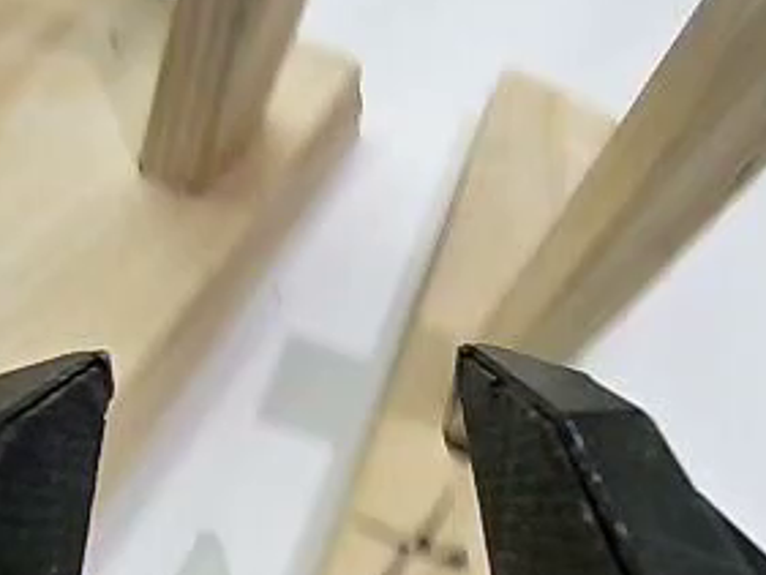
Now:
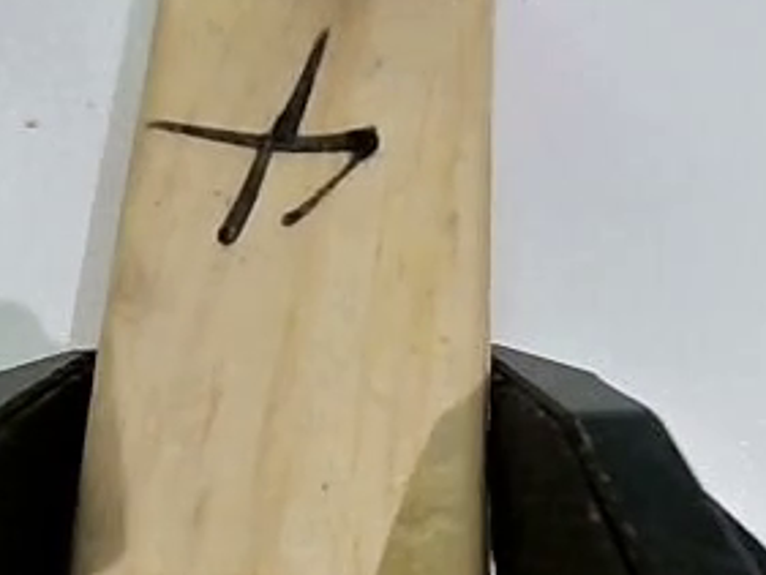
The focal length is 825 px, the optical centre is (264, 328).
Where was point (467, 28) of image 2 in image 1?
hidden
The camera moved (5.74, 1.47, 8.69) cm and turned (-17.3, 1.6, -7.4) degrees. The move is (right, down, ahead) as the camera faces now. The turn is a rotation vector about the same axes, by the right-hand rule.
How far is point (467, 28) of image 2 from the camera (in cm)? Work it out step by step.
In image 1: hidden, so can't triangulate
Depth by eye ≈ 9.9 cm
